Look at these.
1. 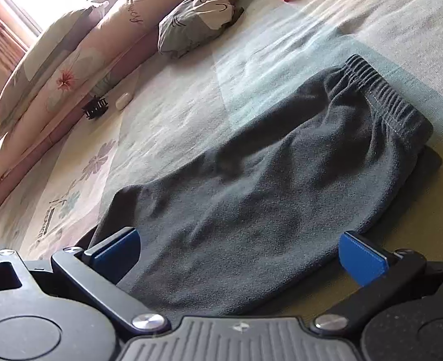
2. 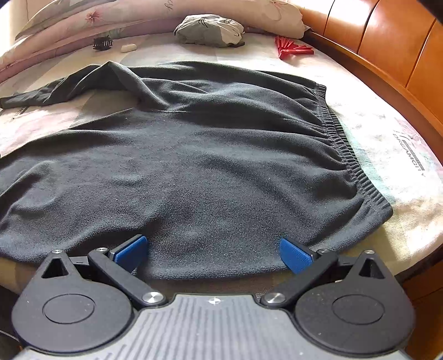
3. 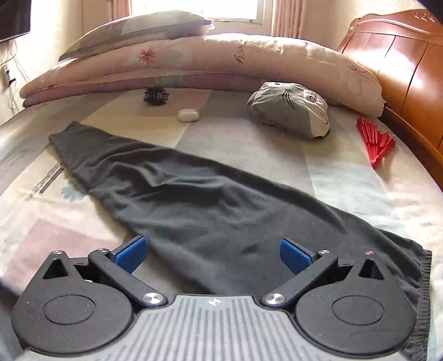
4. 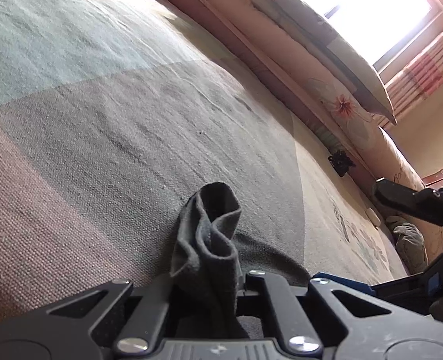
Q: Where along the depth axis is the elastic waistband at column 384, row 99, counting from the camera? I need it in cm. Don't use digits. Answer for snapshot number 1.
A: eighteen centimetres
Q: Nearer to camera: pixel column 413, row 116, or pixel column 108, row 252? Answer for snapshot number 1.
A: pixel column 108, row 252
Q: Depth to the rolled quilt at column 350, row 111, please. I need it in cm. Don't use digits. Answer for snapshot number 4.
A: eighty-six centimetres
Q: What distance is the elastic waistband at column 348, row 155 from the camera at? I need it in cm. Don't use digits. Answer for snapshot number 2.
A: twenty centimetres
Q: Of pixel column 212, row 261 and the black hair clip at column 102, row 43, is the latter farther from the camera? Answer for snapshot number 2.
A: yes
